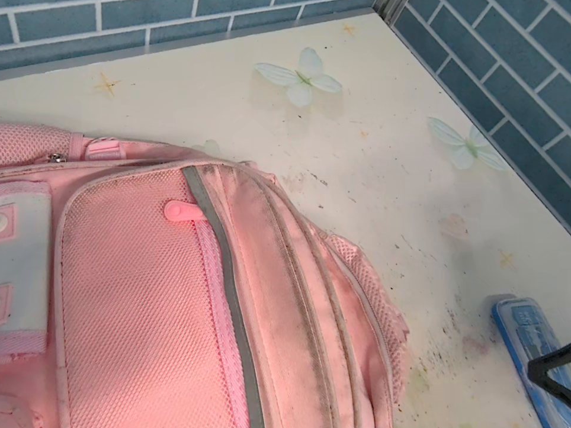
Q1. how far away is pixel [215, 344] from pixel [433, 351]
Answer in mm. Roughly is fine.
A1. 256 mm.

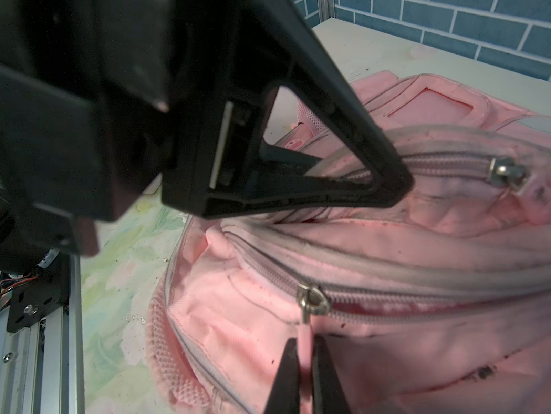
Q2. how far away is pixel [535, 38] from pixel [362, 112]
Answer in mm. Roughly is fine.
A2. 507 mm.

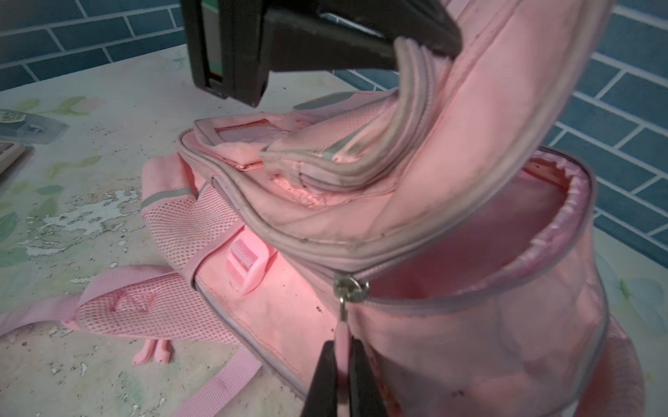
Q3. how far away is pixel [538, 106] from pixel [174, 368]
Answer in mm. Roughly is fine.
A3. 300 mm.

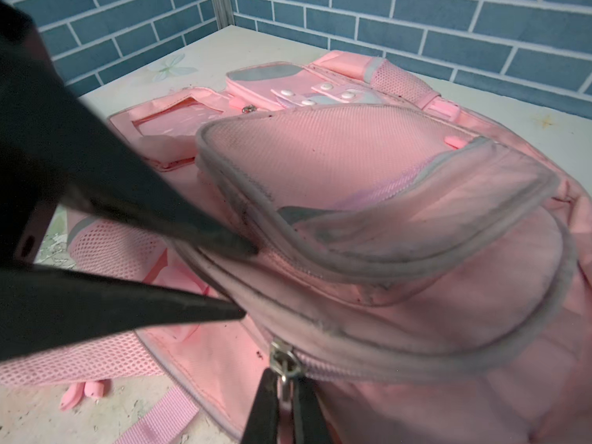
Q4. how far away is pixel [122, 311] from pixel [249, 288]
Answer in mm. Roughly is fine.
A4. 38 mm.

